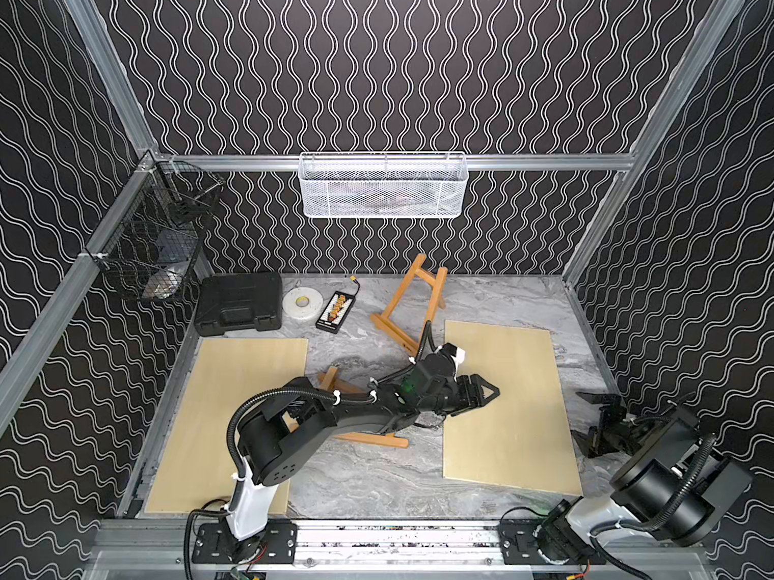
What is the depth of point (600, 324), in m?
1.114
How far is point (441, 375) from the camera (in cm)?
67.9
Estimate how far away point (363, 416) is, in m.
0.590
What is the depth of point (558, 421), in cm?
92.5
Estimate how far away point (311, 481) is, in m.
0.840
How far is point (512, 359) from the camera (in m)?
1.033
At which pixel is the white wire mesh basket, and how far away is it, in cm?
(358, 182), 61.0 cm
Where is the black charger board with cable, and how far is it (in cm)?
(331, 319), 109.8 cm
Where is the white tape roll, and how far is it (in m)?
(302, 304), 1.152 m
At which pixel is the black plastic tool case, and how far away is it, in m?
(228, 303), 1.082 m
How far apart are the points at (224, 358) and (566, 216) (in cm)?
105.2
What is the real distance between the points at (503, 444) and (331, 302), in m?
0.602
